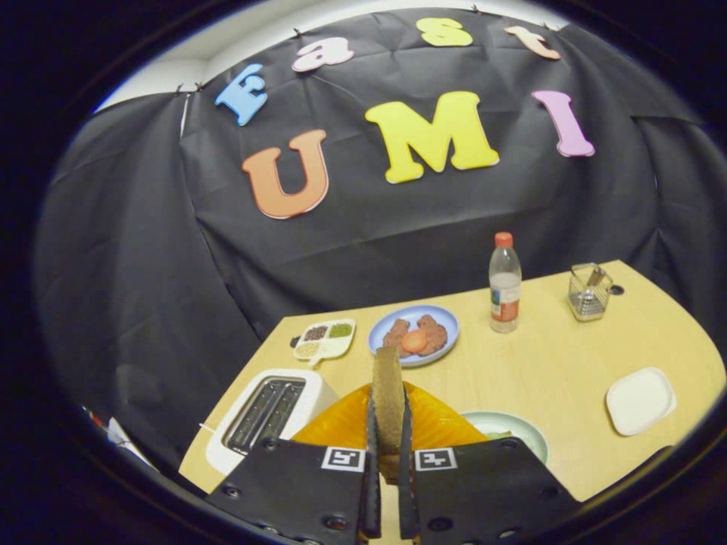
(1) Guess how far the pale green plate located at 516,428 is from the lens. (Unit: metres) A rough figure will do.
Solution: 0.22 meters
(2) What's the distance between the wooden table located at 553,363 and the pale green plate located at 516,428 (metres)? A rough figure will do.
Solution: 0.17 meters
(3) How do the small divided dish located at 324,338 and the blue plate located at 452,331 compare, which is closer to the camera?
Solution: the blue plate
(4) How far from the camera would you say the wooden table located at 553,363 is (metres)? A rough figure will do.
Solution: 0.31 meters
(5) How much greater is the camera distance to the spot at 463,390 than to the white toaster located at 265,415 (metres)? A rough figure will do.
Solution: 0.11 meters
